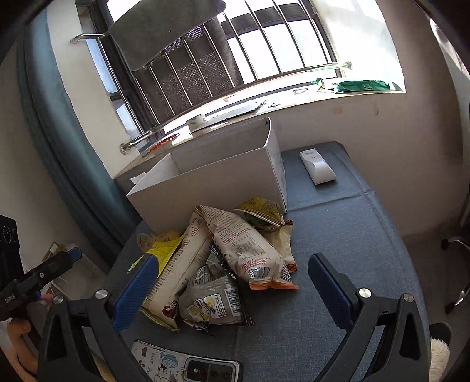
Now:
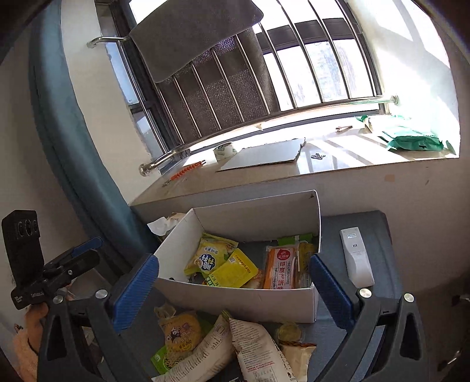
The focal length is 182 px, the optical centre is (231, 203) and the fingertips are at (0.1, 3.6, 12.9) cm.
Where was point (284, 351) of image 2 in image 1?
[261, 232]
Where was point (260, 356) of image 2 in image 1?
[235, 227]
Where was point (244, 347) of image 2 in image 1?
[218, 224]
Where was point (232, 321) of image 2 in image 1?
[204, 207]
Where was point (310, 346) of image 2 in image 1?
[287, 225]
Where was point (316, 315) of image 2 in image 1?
[286, 204]
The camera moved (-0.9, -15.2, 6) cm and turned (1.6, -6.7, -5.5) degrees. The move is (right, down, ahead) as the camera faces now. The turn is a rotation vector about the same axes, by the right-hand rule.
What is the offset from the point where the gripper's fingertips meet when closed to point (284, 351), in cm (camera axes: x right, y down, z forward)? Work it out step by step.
Same point in image 1: (261, 232)
Lens distortion: too large to triangulate
Depth by eye: about 18.3 cm
Right of the camera: about 7.5 cm
Down from the camera: about 20.8 cm
From the fingertips = (right, down, depth) - fingertips = (7.5, 20.8, 18.3) - (0.1, 3.6, 12.9) = (7.4, 17.2, 5.4) cm
Between the fingers? no
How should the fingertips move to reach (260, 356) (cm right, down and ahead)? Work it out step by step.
Same point in image 1: (235, 227)
Lens distortion: too large to triangulate
Depth by eye: about 16.3 cm
Right of the camera: about 3.6 cm
Down from the camera: about 19.0 cm
From the fingertips = (right, down, depth) - fingertips = (3.6, 19.0, 16.3) - (0.1, 3.6, 12.9) = (3.5, 15.4, 3.4) cm
Between the fingers? no
